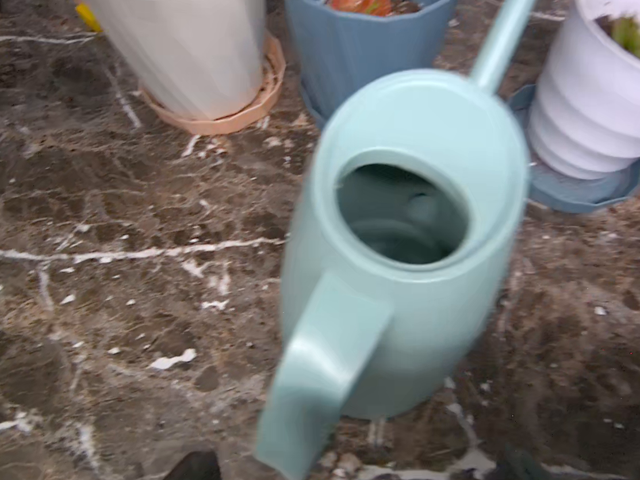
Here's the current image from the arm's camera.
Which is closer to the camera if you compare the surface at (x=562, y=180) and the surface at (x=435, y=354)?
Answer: The surface at (x=435, y=354).
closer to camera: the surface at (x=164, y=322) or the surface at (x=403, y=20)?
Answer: The surface at (x=403, y=20).
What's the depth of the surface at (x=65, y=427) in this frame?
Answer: Approx. 26.6 centimeters.
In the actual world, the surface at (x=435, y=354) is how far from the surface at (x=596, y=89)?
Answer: Approx. 23.0 centimeters.
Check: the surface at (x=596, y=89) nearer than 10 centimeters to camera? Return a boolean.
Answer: False
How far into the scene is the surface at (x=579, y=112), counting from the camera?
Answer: Approx. 27.9 centimeters.
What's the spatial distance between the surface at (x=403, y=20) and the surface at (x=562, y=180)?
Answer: Approx. 20.8 centimeters.
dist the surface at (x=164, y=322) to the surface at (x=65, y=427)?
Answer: Approx. 8.3 centimeters.
